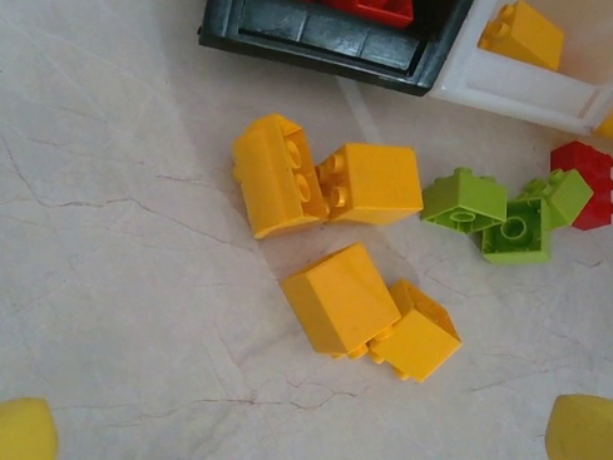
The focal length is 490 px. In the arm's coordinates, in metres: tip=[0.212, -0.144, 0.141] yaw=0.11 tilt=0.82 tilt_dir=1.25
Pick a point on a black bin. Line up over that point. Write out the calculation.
Black bin: pixel (316, 41)
Spot straight below the gripper: (173, 398)
Offset right in the picture ≈ 0.048 m
Offset up in the picture ≈ 0.158 m
Picture right, in the arm's axes = (cos(yaw), sin(yaw)) = (cos(0.11), sin(0.11)) = (0.994, 0.110)
Picture up, in the arm's axes = (-sin(yaw), cos(yaw)) = (-0.110, 0.994)
Move = offset right × picture right + offset up × picture up = 0.048 × (0.994, 0.110) + 0.158 × (-0.110, 0.994) = (0.030, 0.162) m
Goal = tip + move = (0.212, -0.144) + (0.030, 0.162) = (0.242, 0.018) m
Length of the move = √(0.030² + 0.162²) = 0.165 m
Lined up before the move (within 0.02 m)? 0.165 ≥ 0.02, so no
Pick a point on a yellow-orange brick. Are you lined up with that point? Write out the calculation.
Yellow-orange brick: pixel (525, 33)
Spot straight below the gripper: (173, 398)
Offset right in the picture ≈ 0.183 m
Offset up in the picture ≈ 0.202 m
Picture right, in the arm's axes = (cos(yaw), sin(yaw)) = (cos(0.11), sin(0.11)) = (0.994, 0.110)
Picture up, in the arm's axes = (-sin(yaw), cos(yaw)) = (-0.110, 0.994)
Move = offset right × picture right + offset up × picture up = 0.183 × (0.994, 0.110) + 0.202 × (-0.110, 0.994) = (0.160, 0.221) m
Goal = tip + move = (0.212, -0.144) + (0.160, 0.221) = (0.372, 0.077) m
Length of the move = √(0.160² + 0.221²) = 0.273 m
Lined up (within 0.02 m)? 0.273 ≥ 0.02, so no
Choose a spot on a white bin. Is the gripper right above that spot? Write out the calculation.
White bin: pixel (529, 92)
Spot straight below the gripper: (173, 398)
Offset right in the picture ≈ 0.175 m
Offset up in the picture ≈ 0.159 m
Picture right, in the arm's axes = (cos(yaw), sin(yaw)) = (cos(0.11), sin(0.11)) = (0.994, 0.110)
Picture up, in the arm's axes = (-sin(yaw), cos(yaw)) = (-0.110, 0.994)
Move = offset right × picture right + offset up × picture up = 0.175 × (0.994, 0.110) + 0.159 × (-0.110, 0.994) = (0.156, 0.177) m
Goal = tip + move = (0.212, -0.144) + (0.156, 0.177) = (0.368, 0.033) m
Length of the move = √(0.156² + 0.177²) = 0.236 m
Lined up (within 0.02 m)? 0.236 ≥ 0.02, so no
